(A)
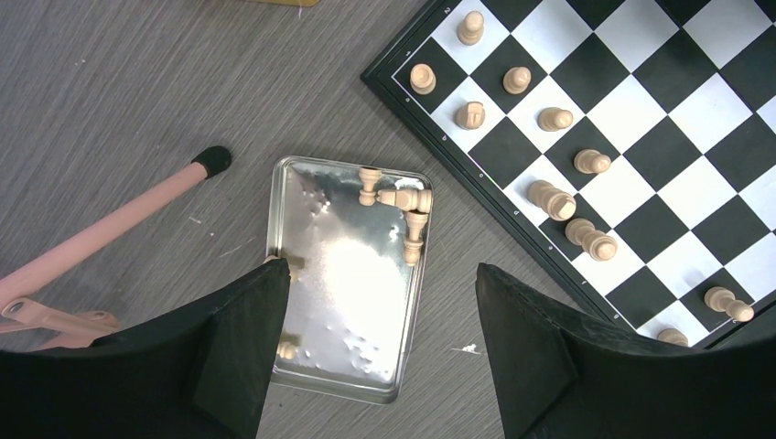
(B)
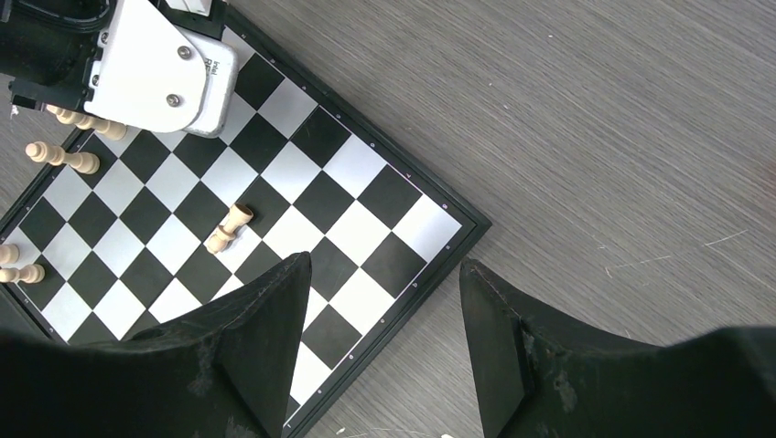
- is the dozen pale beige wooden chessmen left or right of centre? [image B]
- left
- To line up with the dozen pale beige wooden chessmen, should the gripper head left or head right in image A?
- right
